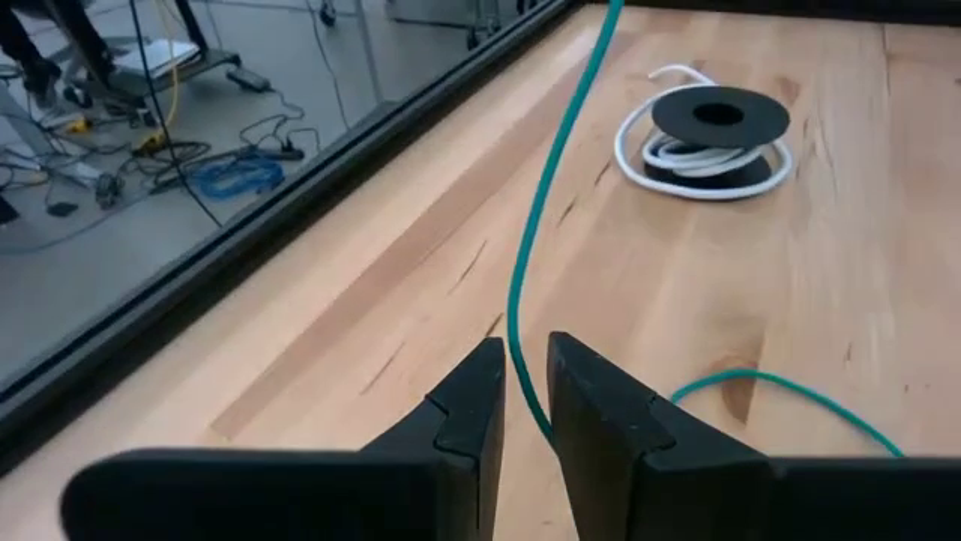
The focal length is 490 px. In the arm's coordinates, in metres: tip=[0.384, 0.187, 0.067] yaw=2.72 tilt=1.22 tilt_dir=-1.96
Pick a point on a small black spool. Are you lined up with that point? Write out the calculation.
Small black spool: at (723, 117)
Where the gripper would land if lowered straight down: (534, 497)
Offset right in the image ≈ 0.116 m
Offset up in the image ≈ 0.184 m
Image right, in the arm's axes = (cos(yaw), sin(yaw)) = (cos(2.72), sin(2.72)) = (-0.912, 0.409)
Image up, in the arm's axes = (-sin(yaw), cos(yaw)) = (-0.409, -0.912)
Move = offset right × image right + offset up × image up = 0.116 × (-0.912, 0.409) + 0.184 × (-0.409, -0.912) = (-0.181, -0.120) m
New position = tip + move = (0.384, 0.187) + (-0.181, -0.120) = (0.203, 0.067) m
Length of the move = √((-0.181)² + (-0.120)²) = 0.217 m
Lined up (within 0.02 m)? 0.217 ≥ 0.02, so no
